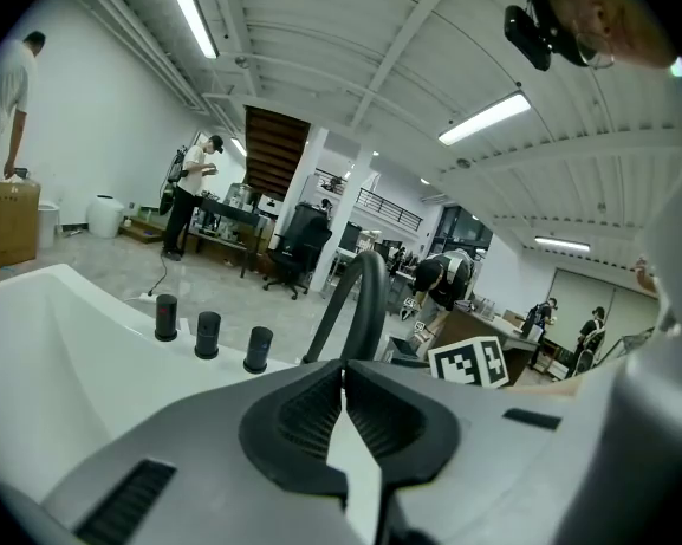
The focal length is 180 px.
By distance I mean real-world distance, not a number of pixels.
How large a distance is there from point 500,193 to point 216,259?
202.12 inches

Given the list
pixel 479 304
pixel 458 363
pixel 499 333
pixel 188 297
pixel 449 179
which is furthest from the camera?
pixel 479 304

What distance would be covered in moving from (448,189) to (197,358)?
13.725 ft

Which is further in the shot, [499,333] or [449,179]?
[449,179]

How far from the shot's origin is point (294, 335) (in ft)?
5.001

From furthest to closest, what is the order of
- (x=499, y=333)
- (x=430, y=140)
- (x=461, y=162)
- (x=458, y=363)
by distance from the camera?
(x=430, y=140) → (x=461, y=162) → (x=499, y=333) → (x=458, y=363)

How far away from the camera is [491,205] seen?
3.113 m

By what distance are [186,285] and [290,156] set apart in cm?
326.2

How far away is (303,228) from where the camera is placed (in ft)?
8.833

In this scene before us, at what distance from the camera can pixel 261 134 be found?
2.950 metres

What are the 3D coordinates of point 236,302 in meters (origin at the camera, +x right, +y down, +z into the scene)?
(-1.041, 0.296, 1.634)

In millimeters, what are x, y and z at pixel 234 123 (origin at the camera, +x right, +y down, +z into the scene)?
(-2444, -3443, 3049)

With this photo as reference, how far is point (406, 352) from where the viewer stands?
1.359 meters

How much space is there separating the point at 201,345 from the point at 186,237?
260.7cm

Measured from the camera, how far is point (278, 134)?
9.812 feet

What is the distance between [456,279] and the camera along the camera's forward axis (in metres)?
1.289

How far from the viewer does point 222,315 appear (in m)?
1.342

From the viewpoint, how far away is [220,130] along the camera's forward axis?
3.296 m

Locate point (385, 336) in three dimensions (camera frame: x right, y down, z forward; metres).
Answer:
(0.591, 0.841, 2.241)

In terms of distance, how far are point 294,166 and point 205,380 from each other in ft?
14.265

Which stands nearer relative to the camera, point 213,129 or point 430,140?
point 430,140

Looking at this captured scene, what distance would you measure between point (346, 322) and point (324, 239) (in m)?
1.220

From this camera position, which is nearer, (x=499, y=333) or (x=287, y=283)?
(x=499, y=333)
